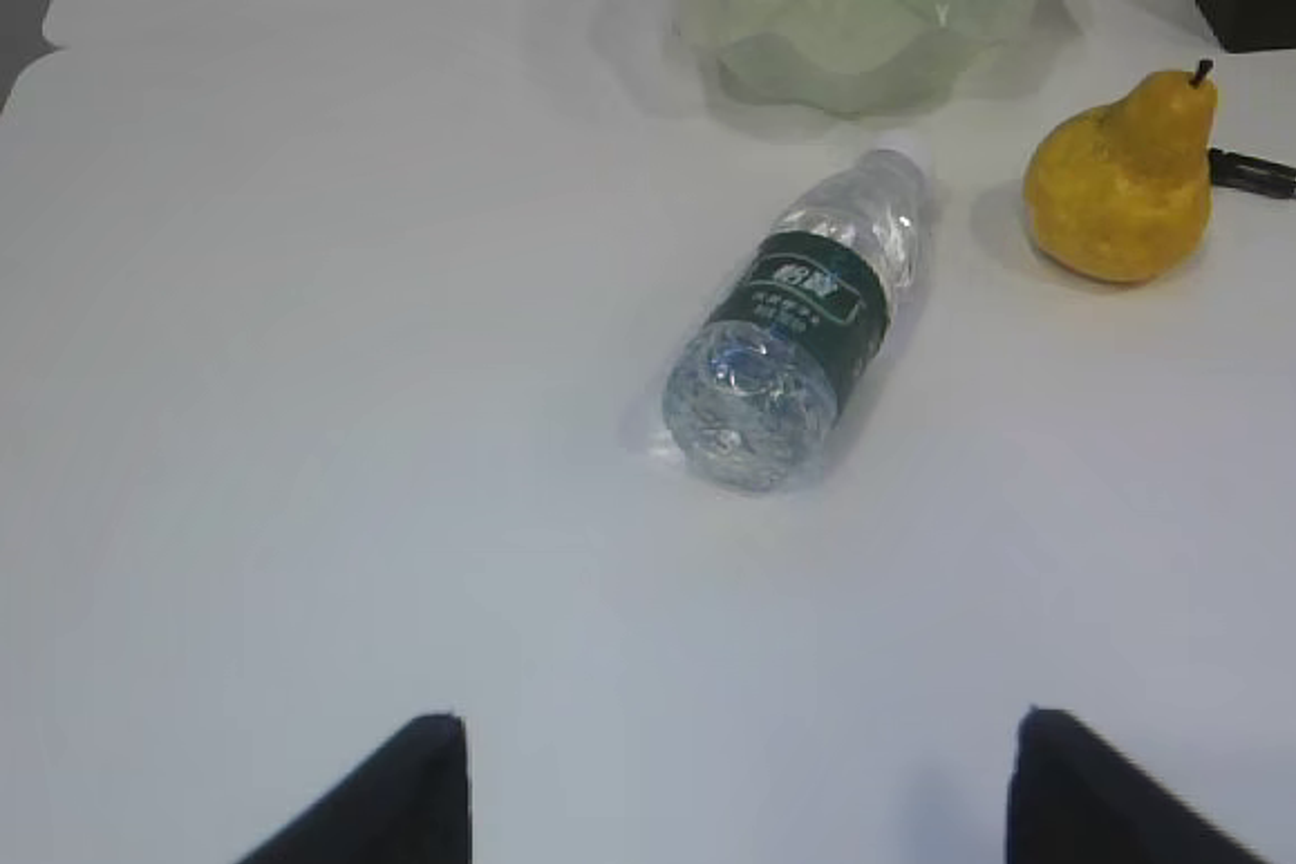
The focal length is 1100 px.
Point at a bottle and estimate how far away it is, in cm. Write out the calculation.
Pixel: (764, 381)
Endpoints: (746, 271), (879, 346)
Size in the image = √((879 - 746)² + (346 - 271)²) = 153 px
Actual size ≈ 5.8 cm
Depth = focal length × actual size / size in the image = 1100 × 5.8 / 153 = 41.7 cm
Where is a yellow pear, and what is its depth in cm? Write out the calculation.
Pixel: (1115, 180)
Endpoints: (1112, 280), (1124, 99)
Size in the image = √((1124 - 1112)² + (280 - 99)²) = 181 px
Actual size ≈ 7.0 cm
Depth = focal length × actual size / size in the image = 1100 × 7.0 / 181 = 42.5 cm
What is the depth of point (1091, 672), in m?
0.366
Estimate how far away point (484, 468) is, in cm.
43.2
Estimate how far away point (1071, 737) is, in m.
0.110
